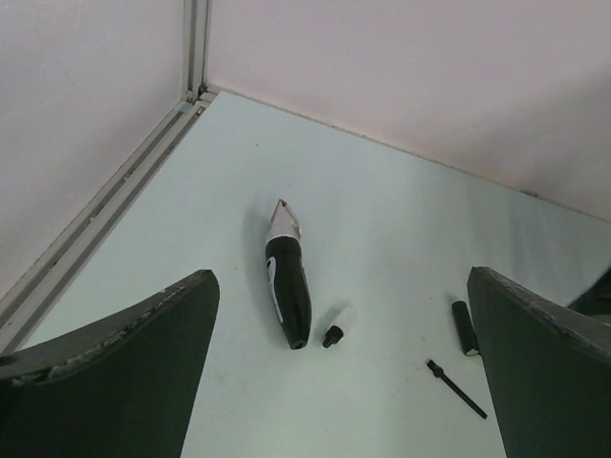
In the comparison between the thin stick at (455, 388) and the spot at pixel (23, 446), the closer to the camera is the spot at pixel (23, 446).
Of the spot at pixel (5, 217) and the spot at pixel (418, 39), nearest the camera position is the spot at pixel (5, 217).
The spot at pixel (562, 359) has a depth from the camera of 3 inches.
